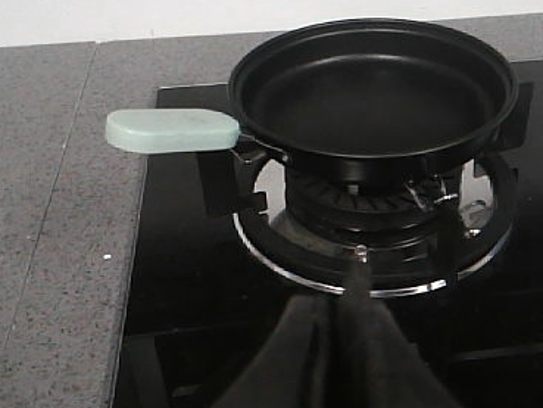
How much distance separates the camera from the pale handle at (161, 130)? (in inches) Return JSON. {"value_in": 12.6}
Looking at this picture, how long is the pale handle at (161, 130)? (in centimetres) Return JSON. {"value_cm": 6.1}
